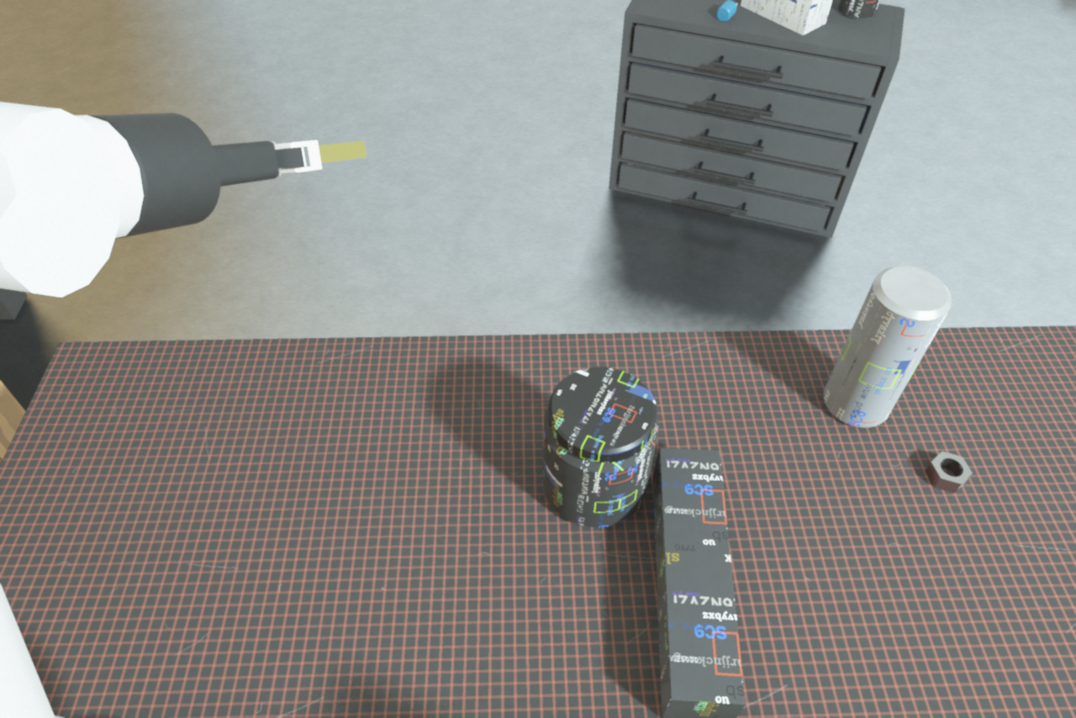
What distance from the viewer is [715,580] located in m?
0.52

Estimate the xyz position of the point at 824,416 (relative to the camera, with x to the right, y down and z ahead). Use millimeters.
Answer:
(233, 47, 652)

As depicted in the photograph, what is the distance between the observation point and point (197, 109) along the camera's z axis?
212.7 cm

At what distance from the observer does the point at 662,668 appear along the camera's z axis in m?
0.51

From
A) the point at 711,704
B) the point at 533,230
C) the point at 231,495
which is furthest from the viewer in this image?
the point at 533,230

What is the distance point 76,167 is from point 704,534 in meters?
0.42

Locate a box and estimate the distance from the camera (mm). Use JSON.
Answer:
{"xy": [695, 588], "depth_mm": 514}

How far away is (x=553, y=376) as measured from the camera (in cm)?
67.7

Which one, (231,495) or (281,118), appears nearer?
(231,495)

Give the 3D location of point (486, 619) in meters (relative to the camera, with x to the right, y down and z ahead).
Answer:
(-0.035, 0.176, 0.540)

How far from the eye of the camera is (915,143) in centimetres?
204.8

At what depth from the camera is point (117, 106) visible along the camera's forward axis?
2.13 m

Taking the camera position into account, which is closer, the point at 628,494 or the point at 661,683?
the point at 661,683

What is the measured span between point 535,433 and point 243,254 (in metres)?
1.33

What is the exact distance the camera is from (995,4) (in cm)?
253.6

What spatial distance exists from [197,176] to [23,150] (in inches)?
4.69

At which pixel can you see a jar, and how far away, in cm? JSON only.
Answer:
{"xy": [598, 446], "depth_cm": 51.2}

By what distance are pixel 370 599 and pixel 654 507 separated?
214 millimetres

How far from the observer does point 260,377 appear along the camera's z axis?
0.68 metres
